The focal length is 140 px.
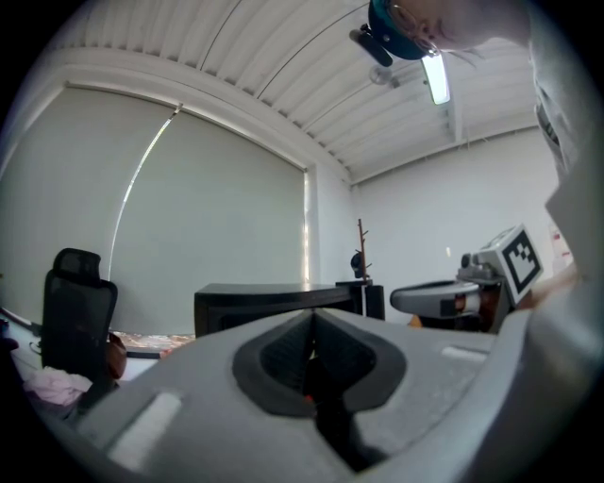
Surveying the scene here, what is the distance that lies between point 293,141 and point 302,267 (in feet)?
9.957

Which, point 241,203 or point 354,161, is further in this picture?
point 354,161

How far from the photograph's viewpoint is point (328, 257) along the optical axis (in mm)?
3214

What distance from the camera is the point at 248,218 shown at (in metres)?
2.514

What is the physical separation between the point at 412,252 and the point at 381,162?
2.923m

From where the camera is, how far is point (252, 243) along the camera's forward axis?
2496 mm

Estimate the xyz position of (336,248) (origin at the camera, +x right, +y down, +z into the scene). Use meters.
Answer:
(0.808, 0.221, 3.488)

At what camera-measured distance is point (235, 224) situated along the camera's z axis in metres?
2.323

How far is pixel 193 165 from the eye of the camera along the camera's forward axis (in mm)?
1904

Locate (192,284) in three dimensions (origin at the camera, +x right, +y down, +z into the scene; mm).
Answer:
(-1633, 655, 1718)

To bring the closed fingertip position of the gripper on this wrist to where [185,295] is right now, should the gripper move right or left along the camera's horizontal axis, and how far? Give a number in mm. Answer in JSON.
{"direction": "left", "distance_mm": 1711}

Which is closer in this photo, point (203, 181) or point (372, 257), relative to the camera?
point (203, 181)

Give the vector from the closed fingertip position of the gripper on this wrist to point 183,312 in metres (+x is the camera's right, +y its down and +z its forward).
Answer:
(-1.736, 0.998, 1.442)

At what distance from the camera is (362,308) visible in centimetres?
65.9

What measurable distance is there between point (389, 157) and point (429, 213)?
216.0cm

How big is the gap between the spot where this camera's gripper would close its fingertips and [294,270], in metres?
3.005

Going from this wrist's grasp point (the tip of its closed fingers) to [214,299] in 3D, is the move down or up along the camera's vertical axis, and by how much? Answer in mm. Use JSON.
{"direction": "down", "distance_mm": 120}

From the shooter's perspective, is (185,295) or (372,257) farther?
(372,257)

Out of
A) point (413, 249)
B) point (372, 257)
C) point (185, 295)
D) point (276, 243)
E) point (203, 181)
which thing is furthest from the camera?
point (372, 257)

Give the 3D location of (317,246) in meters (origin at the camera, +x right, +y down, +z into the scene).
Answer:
(0.299, 0.154, 3.111)

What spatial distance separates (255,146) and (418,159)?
4.706 m

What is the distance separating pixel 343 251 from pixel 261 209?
89.24 inches

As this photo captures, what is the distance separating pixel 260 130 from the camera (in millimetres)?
2603

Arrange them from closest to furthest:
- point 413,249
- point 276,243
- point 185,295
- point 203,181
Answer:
point 185,295 → point 203,181 → point 276,243 → point 413,249

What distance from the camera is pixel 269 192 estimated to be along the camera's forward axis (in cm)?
292.5

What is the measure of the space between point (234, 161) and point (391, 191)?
14.160ft

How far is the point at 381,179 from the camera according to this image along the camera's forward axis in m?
4.146
